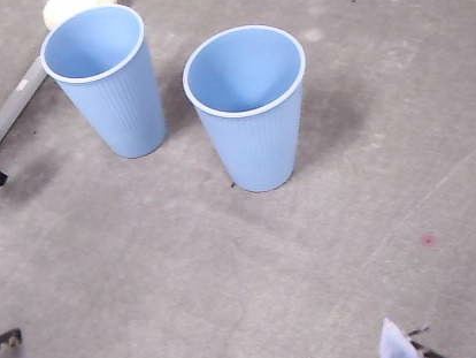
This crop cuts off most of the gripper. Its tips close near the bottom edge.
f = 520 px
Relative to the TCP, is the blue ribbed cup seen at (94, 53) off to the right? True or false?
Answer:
False
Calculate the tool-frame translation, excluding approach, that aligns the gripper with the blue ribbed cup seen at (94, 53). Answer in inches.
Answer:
Left by 3.8 in; up by 2.5 in
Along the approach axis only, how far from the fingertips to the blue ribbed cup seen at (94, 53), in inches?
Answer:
~13.7 in
